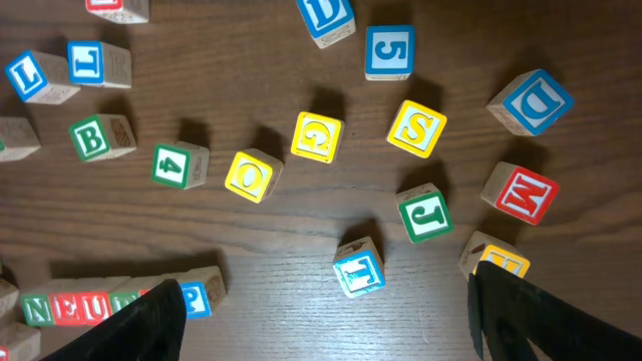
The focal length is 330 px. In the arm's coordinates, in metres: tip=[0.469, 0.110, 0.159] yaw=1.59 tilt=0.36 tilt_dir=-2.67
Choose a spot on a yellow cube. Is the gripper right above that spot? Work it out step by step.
Yellow cube: at (419, 123)
Where the gripper would land: (352, 201)
Gap right in the image ≈ 0.044 m
Gap up in the image ≈ 0.058 m
Image right, in the arm's axes = (cos(yaw), sin(yaw)) = (cos(1.59), sin(1.59)) = (-0.019, 1.000)
Image up, in the arm's axes = (-sin(yaw), cos(yaw)) = (-1.000, -0.019)
Move = gap right × image right + gap up × image up = 0.044 × (-0.019, 1.000) + 0.058 × (-1.000, -0.019) = (-0.059, 0.043) m
Target = tip + move = (0.469, 0.110) + (-0.059, 0.043) = (0.410, 0.153) m
Distance to move = √((-0.059)² + 0.043²) = 0.073 m
Lined up (within 0.02 m)? 0.073 ≥ 0.02, so no
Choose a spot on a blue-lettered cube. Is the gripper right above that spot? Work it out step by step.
Blue-lettered cube: at (388, 39)
Where the gripper would land: (352, 201)
Gap right in the image ≈ 0.023 m
Gap up in the image ≈ 0.111 m
Image right, in the arm's axes = (cos(yaw), sin(yaw)) = (cos(1.59), sin(1.59)) = (-0.019, 1.000)
Image up, in the arm's axes = (-sin(yaw), cos(yaw)) = (-1.000, -0.019)
Move = gap right × image right + gap up × image up = 0.023 × (-0.019, 1.000) + 0.111 × (-1.000, -0.019) = (-0.111, 0.021) m
Target = tip + move = (0.469, 0.110) + (-0.111, 0.021) = (0.358, 0.131) m
Distance to move = √((-0.111)² + 0.021²) = 0.113 m
Lined up (within 0.02 m)? 0.113 ≥ 0.02, so no
